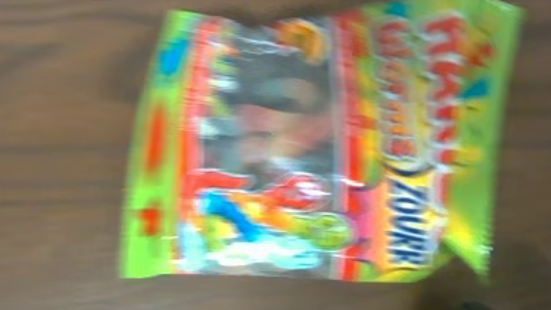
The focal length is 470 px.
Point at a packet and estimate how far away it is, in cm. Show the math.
Location: (320, 118)
Edges: (136, 127), (498, 132)
Size in pixels = sqrt((498 - 136)**2 + (132 - 127)**2) = 362 px
Physical size ~ 17.1 cm
Depth = focal length * physical size / size in pixels = 470 * 17.1 / 362 = 22.2 cm
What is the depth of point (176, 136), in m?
0.228
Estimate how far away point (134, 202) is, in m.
0.235
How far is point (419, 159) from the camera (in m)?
0.206
